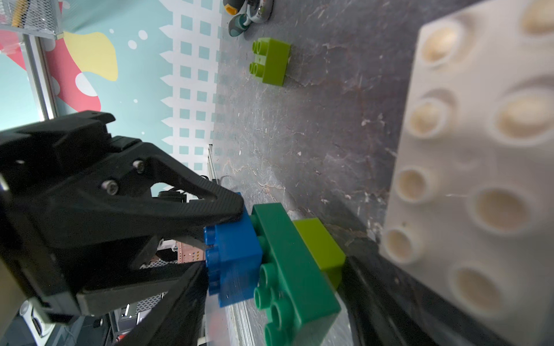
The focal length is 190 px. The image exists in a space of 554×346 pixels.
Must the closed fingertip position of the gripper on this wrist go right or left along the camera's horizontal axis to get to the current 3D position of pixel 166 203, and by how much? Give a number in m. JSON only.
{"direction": "left", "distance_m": 0.055}

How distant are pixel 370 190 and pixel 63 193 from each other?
13.6 cm

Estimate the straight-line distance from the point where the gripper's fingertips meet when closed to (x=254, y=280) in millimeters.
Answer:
10

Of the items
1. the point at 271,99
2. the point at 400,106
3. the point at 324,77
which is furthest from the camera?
the point at 271,99

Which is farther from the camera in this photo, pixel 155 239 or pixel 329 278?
pixel 155 239

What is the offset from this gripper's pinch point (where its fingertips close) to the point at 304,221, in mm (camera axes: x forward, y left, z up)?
(20, -19, 20)

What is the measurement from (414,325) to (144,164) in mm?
148

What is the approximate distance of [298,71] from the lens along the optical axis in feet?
0.487

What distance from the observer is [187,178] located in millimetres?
125

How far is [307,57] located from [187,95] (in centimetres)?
57.5

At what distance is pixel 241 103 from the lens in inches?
11.88

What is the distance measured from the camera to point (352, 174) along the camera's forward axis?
0.320 feet

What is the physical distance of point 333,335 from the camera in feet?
0.349

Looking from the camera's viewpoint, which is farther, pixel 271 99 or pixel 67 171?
pixel 271 99

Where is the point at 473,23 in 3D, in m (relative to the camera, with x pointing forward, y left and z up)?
(0.043, -0.045, 0.030)

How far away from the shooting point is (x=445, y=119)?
0.155 feet

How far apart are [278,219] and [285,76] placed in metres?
0.117

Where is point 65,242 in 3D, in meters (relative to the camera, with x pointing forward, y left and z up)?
(0.087, 0.093, -0.031)

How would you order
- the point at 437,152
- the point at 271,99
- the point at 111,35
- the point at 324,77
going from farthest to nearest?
the point at 111,35
the point at 271,99
the point at 324,77
the point at 437,152

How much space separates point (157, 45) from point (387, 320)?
696mm

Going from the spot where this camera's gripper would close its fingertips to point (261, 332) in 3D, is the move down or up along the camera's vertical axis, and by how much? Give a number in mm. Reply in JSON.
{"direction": "down", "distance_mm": 112}

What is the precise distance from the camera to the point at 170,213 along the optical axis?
0.096 meters

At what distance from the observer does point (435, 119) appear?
0.049m

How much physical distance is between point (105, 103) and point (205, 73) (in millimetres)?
290

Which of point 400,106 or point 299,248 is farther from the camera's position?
point 299,248

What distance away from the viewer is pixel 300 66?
14.5 cm

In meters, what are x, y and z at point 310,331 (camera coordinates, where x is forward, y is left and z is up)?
(0.076, -0.015, -0.060)
